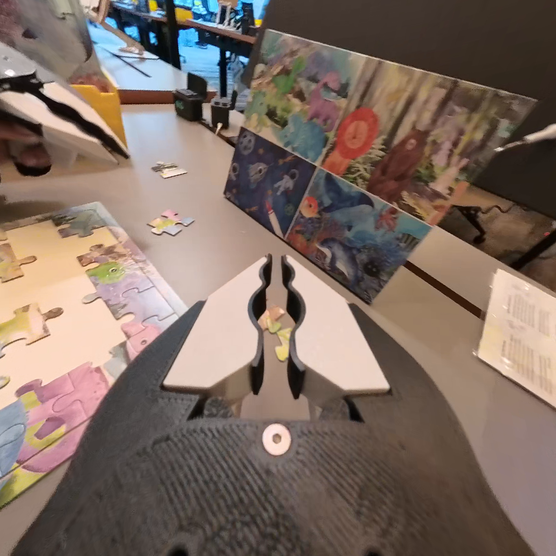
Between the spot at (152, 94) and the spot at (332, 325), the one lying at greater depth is the spot at (152, 94).
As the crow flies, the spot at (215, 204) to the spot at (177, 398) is 37.4 cm.
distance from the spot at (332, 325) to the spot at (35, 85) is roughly 39.3 cm
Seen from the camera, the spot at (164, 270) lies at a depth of 28.1 cm.
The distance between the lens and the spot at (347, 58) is 24.8 cm.
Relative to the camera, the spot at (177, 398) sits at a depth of 6.2 cm.
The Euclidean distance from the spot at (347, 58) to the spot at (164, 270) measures 31.0 cm.
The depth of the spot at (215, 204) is 39.2 cm.
